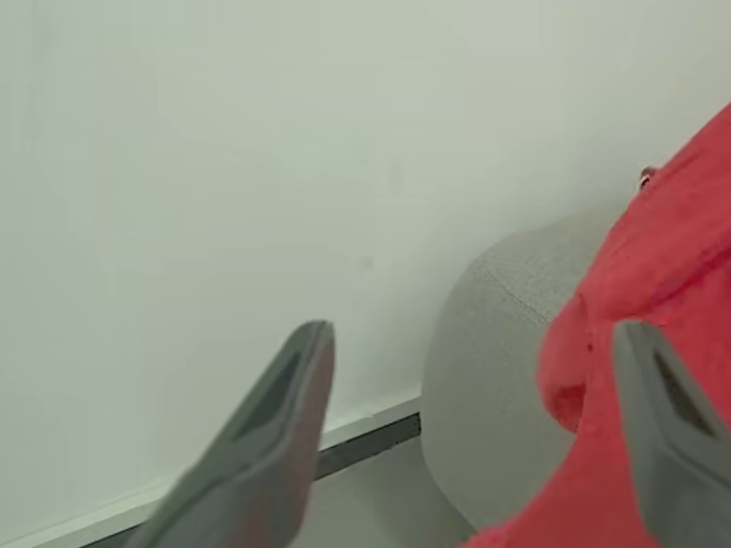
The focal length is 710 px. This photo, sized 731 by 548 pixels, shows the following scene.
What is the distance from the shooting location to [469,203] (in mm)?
742

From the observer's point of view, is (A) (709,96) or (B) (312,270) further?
(A) (709,96)

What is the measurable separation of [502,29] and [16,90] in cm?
41.3

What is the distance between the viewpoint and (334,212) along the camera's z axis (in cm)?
66.5

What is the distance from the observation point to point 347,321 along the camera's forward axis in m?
0.726

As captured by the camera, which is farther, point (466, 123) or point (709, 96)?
point (709, 96)

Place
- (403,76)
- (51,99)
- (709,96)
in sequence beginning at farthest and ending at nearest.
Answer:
1. (709,96)
2. (403,76)
3. (51,99)

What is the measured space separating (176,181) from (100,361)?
165mm

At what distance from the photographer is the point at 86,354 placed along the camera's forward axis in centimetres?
60.4

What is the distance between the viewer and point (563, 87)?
2.417ft

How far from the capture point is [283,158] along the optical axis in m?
0.618

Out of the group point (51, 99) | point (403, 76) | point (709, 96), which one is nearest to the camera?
point (51, 99)

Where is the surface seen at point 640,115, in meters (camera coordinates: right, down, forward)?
(0.332, -0.193, 0.818)

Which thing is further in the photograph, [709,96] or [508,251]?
[709,96]

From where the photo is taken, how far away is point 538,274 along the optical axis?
54.8cm

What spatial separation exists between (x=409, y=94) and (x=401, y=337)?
26.4 centimetres

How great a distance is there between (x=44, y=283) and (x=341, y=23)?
30.8 cm

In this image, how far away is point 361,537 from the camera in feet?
2.374

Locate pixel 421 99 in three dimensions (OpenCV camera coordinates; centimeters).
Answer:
(5.5, -16.2, 65.9)

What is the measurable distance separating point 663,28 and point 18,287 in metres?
0.697

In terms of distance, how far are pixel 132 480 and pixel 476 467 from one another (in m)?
0.329

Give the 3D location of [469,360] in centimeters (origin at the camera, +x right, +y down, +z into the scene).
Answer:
(8.6, 7.0, 56.4)

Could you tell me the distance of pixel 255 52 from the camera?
568 millimetres
